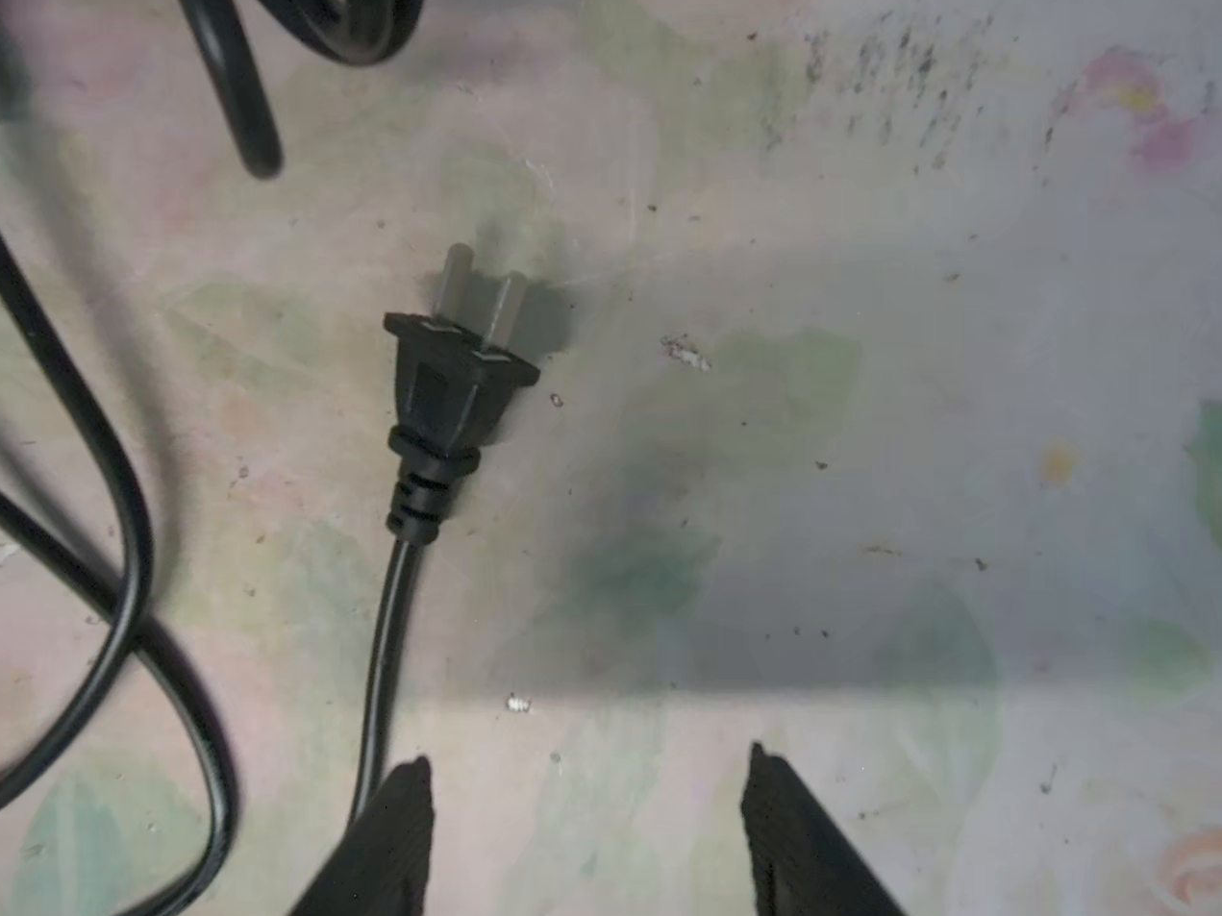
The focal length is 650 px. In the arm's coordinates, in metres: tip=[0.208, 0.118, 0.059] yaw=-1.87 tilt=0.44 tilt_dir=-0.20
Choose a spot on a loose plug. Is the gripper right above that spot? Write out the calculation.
Loose plug: at (455, 379)
Going straight down, the gripper lands at: (581, 659)
Gap right in the image ≈ -0.023 m
Gap up in the image ≈ 0.056 m
Image right, in the arm's axes = (cos(yaw), sin(yaw)) = (cos(-1.87), sin(-1.87)) = (-0.295, -0.956)
Image up, in the arm's axes = (-sin(yaw), cos(yaw)) = (0.956, -0.295)
Move = gap right × image right + gap up × image up = -0.023 × (-0.295, -0.956) + 0.056 × (0.956, -0.295) = (0.060, 0.005) m
Goal = tip + move = (0.208, 0.118) + (0.060, 0.005) = (0.268, 0.123) m
Length of the move = √(0.060² + 0.005²) = 0.060 m
Lined up (within 0.02 m)? 0.060 ≥ 0.02, so no
